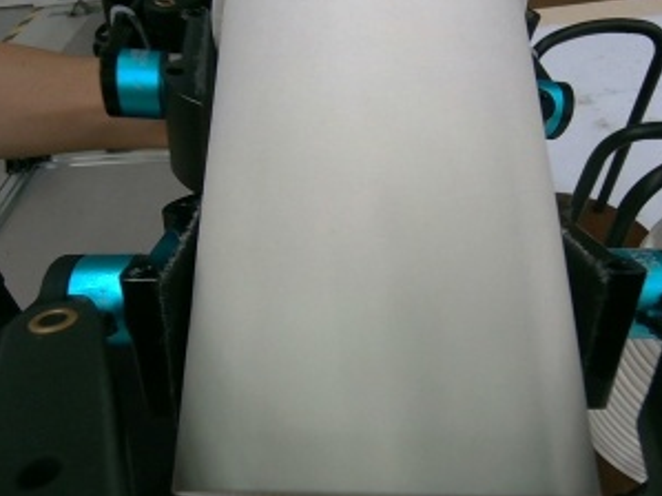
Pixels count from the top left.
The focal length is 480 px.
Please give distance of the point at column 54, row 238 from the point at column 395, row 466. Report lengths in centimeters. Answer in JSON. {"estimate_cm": 145.4}
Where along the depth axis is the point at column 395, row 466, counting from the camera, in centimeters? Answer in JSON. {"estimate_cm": 6.3}
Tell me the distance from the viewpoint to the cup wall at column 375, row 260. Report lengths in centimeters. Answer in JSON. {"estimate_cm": 7.0}
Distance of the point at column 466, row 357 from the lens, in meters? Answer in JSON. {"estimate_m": 0.067}
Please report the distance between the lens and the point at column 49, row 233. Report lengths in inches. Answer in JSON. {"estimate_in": 51.7}
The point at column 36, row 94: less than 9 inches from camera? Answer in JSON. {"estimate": false}
